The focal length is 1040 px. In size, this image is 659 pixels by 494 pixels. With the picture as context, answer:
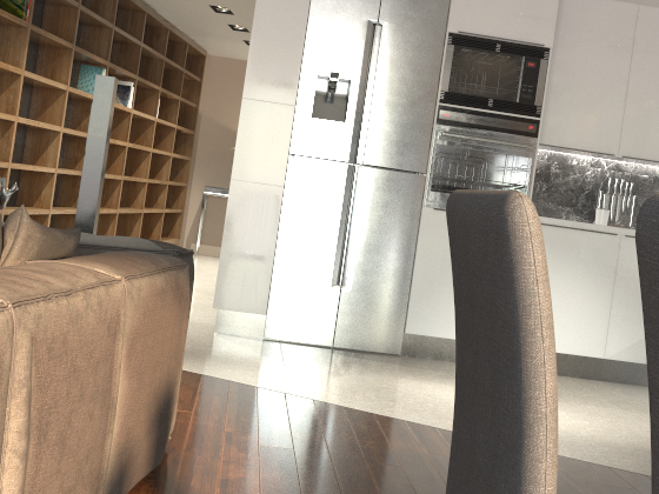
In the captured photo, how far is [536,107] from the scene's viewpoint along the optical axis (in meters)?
6.54

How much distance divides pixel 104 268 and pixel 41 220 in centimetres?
560

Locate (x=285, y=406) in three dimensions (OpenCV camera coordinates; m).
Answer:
(-0.19, 0.69, 4.57)

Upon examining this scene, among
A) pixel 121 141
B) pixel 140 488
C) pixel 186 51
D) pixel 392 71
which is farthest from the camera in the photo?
pixel 186 51

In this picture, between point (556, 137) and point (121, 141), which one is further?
point (121, 141)

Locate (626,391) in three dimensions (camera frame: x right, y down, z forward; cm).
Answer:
(184, 89, 642)

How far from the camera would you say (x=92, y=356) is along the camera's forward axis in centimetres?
234

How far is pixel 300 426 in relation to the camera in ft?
13.9

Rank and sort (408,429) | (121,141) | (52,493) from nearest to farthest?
(52,493)
(408,429)
(121,141)

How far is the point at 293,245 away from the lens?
6469mm

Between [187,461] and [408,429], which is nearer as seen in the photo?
[187,461]

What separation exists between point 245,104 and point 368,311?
1.50 m

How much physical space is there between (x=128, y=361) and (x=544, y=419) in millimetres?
1768

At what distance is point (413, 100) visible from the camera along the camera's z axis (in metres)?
6.47

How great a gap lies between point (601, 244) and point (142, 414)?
442 centimetres

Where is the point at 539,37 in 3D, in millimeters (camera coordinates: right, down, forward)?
(1340, -1337, 6503)

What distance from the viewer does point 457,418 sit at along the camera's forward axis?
1393mm

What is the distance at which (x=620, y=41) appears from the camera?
680 centimetres

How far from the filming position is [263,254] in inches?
254

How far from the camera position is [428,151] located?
6508mm

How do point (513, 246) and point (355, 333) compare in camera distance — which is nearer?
point (513, 246)

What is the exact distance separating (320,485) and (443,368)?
117 inches

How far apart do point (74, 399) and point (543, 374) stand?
4.62 ft
